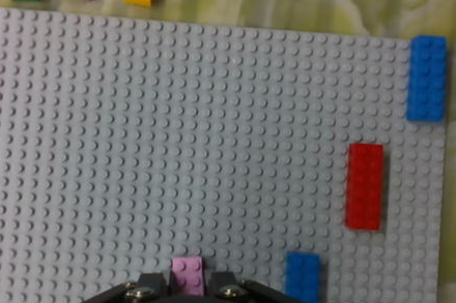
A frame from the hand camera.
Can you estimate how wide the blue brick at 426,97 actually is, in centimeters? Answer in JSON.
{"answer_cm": 1.9}
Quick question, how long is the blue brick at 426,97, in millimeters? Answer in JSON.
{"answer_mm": 47}
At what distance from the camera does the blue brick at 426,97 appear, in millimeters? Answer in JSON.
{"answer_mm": 259}
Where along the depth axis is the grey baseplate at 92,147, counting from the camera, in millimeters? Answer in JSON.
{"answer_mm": 264}
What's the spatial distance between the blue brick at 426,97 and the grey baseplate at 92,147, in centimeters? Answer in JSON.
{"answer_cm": 18.7}
